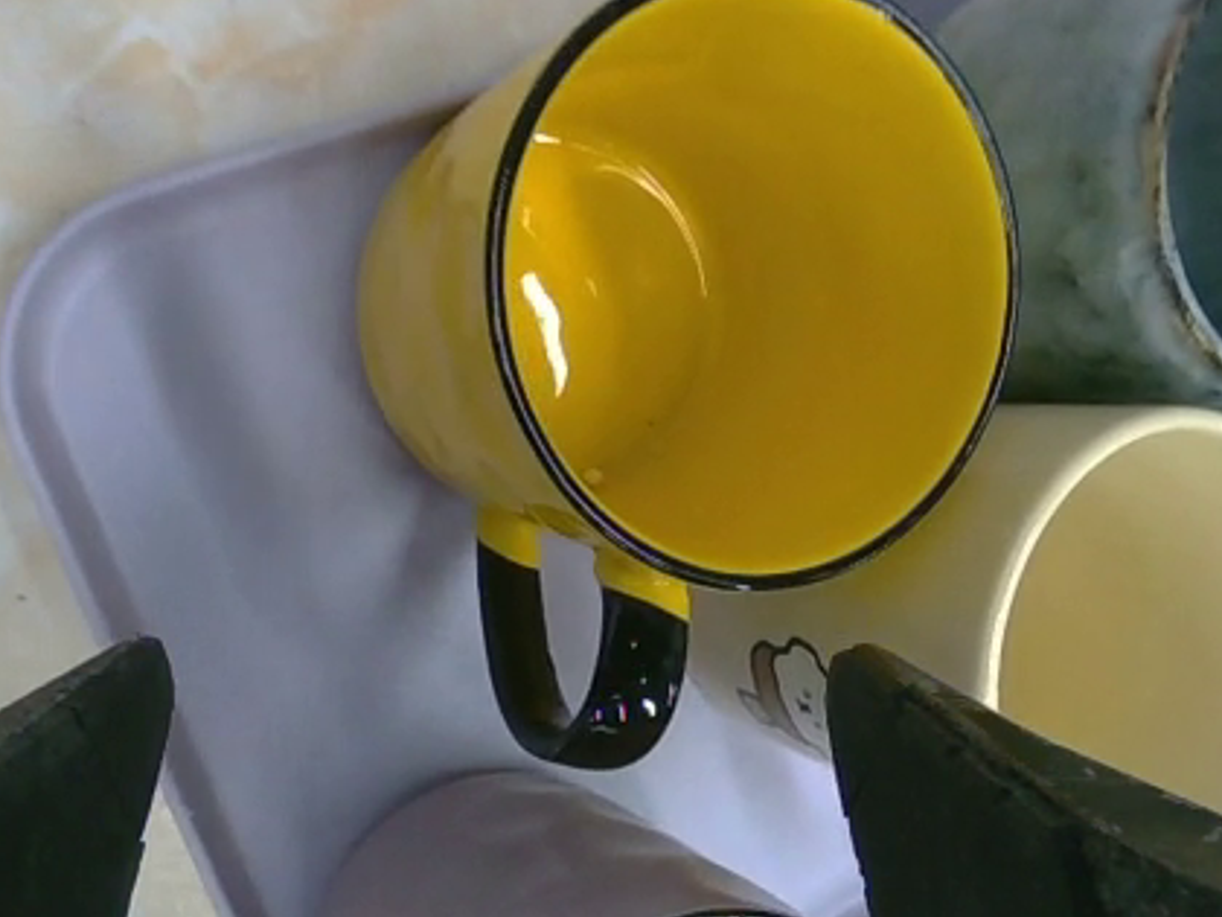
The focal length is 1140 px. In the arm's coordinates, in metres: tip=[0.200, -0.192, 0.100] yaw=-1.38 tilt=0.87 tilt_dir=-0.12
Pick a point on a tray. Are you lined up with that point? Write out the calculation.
Tray: pixel (240, 513)
Going straight down, the gripper lands at: (358, 602)
Offset right in the image ≈ -0.023 m
Offset up in the image ≈ 0.018 m
Image right, in the arm's axes = (cos(yaw), sin(yaw)) = (cos(-1.38), sin(-1.38)) = (0.190, -0.982)
Image up, in the arm's axes = (-sin(yaw), cos(yaw)) = (0.982, 0.190)
Move = offset right · image right + offset up · image up = -0.023 · (0.190, -0.982) + 0.018 · (0.982, 0.190) = (0.013, 0.026) m
Target = tip + move = (0.200, -0.192) + (0.013, 0.026) = (0.213, -0.166) m
Distance to move = √(0.013² + 0.026²) = 0.029 m
Lined up (within 0.02 m)? 0.029 ≥ 0.02, so no
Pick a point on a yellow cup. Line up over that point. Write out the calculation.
Yellow cup: pixel (688, 286)
Going straight down, the gripper lands at: (358, 602)
Offset right in the image ≈ 0.067 m
Offset up in the image ≈ 0.064 m
Image right, in the arm's axes = (cos(yaw), sin(yaw)) = (cos(-1.38), sin(-1.38)) = (0.190, -0.982)
Image up, in the arm's axes = (-sin(yaw), cos(yaw)) = (0.982, 0.190)
Move = offset right · image right + offset up · image up = 0.067 · (0.190, -0.982) + 0.064 · (0.982, 0.190) = (0.076, -0.054) m
Target = tip + move = (0.200, -0.192) + (0.076, -0.054) = (0.276, -0.246) m
Distance to move = √(0.076² + (-0.054)²) = 0.093 m
Lined up already (within 0.02 m)? 0.093 ≥ 0.02, so no
